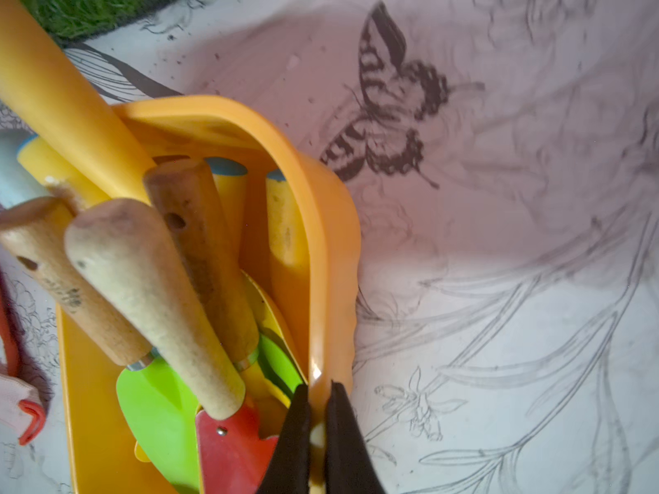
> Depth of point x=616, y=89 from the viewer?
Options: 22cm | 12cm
12cm
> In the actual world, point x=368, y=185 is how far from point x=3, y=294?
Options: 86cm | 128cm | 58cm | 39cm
39cm
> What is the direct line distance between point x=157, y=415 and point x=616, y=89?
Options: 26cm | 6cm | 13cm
26cm
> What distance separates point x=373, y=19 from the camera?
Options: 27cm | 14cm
14cm
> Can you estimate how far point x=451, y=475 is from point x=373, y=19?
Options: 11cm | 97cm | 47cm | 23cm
23cm
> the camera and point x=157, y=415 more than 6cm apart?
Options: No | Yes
Yes
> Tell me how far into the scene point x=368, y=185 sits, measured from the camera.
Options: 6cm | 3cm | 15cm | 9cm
15cm
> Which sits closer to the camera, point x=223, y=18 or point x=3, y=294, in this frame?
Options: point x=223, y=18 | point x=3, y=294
point x=223, y=18
